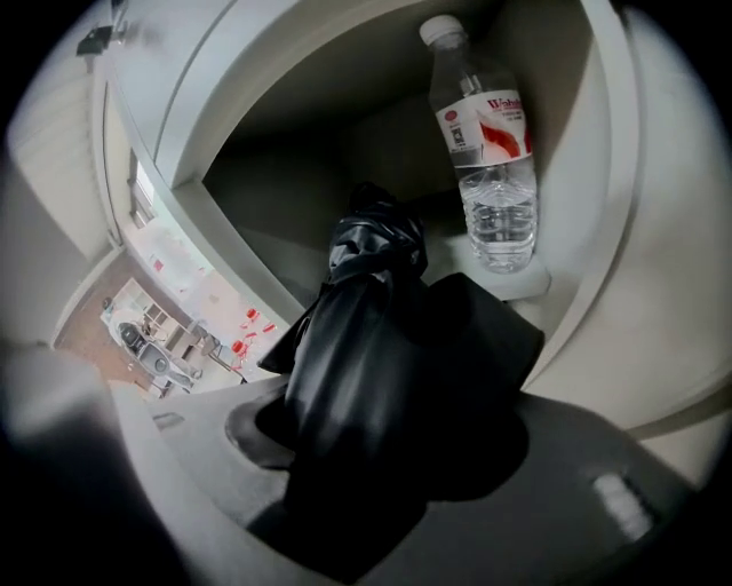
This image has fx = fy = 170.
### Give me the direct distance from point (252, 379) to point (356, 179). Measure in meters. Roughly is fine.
about 0.97 meters

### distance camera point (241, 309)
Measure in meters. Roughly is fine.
about 1.00 meters

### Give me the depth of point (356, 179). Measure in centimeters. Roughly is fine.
about 41 centimeters

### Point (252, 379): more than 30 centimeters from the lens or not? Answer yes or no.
yes

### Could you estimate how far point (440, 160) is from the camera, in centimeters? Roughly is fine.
about 32 centimeters

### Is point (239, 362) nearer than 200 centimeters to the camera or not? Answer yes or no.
yes

